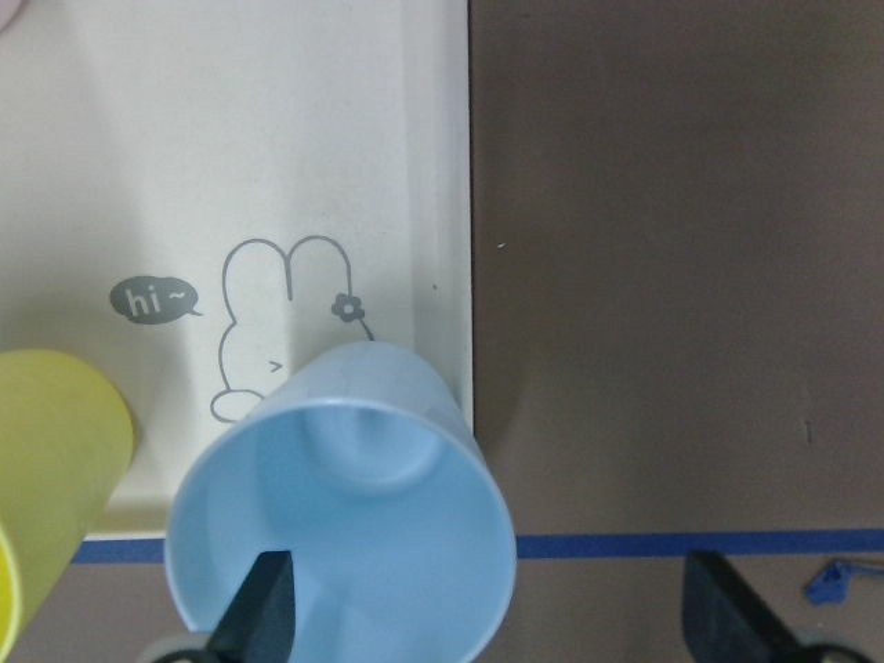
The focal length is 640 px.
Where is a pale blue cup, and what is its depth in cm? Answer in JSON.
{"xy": [346, 525], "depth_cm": 20.3}
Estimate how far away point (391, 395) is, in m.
0.14
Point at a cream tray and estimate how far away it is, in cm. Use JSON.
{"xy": [346, 151], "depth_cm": 19.9}
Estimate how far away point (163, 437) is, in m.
0.22
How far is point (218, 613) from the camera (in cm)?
14.9
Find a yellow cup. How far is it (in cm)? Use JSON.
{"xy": [54, 455], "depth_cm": 16.6}
